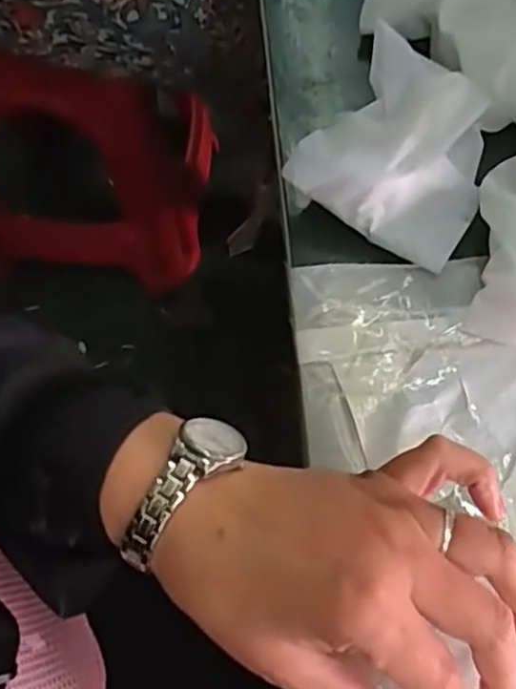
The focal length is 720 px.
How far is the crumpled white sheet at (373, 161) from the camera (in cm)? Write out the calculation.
Edges: (467, 76), (361, 234)
True size ≈ 11.1 cm
Size in the image = sqrt((467 - 361)^2 + (234 - 76)^2) = 190 px
Depth = focal length * true size / size in the image = 720 * 11.1 / 190 = 42.1 cm
